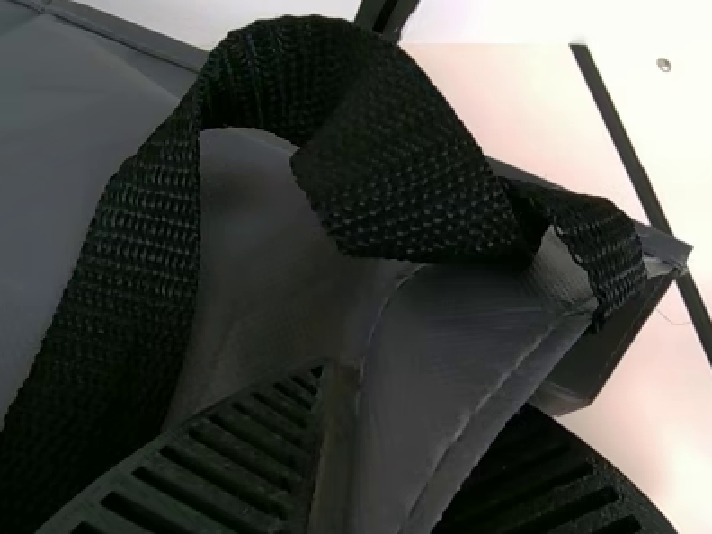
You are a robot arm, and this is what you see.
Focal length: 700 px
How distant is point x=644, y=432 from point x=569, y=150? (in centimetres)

20.9cm

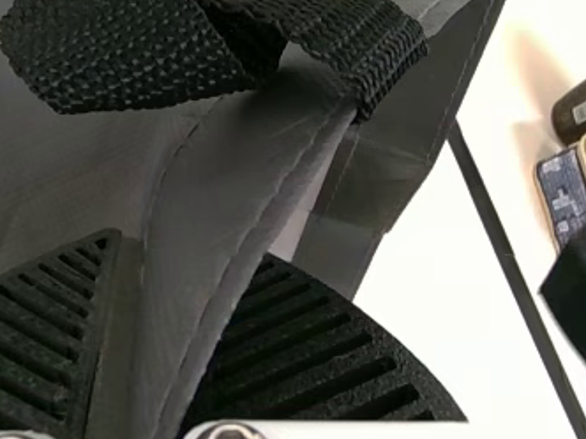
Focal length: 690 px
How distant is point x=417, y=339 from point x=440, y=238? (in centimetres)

7.7cm

